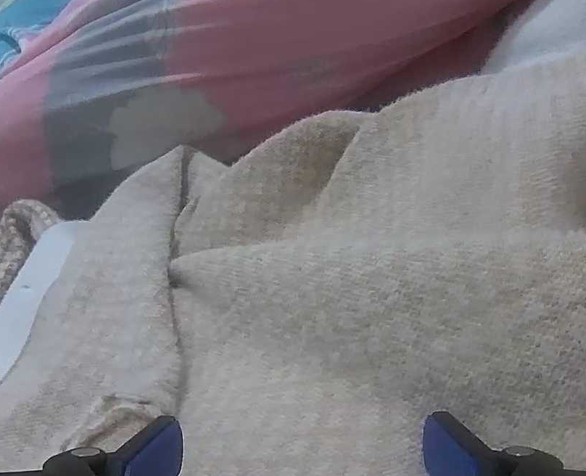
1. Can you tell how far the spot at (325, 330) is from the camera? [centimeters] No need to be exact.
approximately 19 cm
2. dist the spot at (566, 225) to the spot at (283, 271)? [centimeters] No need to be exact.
approximately 11 cm
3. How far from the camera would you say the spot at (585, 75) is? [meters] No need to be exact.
approximately 0.22 m
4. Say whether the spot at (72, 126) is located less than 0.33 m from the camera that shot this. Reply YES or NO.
NO
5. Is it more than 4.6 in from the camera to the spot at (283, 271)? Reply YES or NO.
YES
